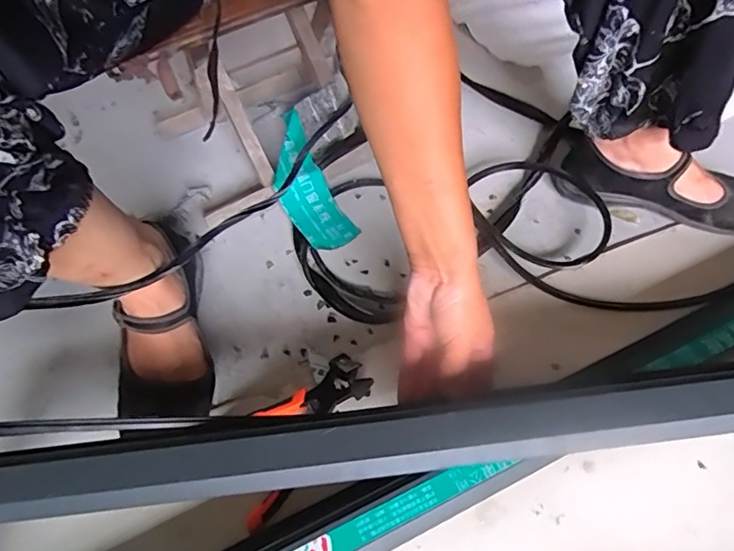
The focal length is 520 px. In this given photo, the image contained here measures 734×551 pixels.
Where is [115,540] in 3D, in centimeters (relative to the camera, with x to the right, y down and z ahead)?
(-23.5, 24.7, 50.2)

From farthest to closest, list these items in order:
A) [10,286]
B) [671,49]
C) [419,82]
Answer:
[671,49], [419,82], [10,286]

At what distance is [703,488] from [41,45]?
1.971 ft

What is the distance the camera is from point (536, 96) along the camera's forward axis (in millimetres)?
781

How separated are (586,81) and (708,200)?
0.738 ft

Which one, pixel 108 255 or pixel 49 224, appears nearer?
pixel 49 224

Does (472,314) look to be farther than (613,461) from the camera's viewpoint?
No

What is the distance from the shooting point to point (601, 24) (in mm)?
446

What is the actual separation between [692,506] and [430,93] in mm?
422

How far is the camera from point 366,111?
39.4cm

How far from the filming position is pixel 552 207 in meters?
0.661

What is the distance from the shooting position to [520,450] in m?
0.367

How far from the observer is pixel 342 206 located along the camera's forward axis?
0.682m

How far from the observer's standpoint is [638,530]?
1.482 ft

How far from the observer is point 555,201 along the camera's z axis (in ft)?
2.187

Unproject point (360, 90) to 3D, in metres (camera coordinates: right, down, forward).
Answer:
(-0.004, -0.139, 0.387)

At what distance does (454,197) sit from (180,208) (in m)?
0.432

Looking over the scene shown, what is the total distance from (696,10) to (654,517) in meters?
0.436

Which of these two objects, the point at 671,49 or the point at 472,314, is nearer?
the point at 472,314

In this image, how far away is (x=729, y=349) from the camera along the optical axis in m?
0.464

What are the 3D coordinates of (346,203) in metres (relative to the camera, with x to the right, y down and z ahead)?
(-0.027, -0.095, 0.685)

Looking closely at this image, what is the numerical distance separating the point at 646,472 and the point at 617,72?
0.379 m

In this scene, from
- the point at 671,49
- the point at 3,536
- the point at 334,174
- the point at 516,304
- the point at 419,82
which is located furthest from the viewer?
the point at 334,174
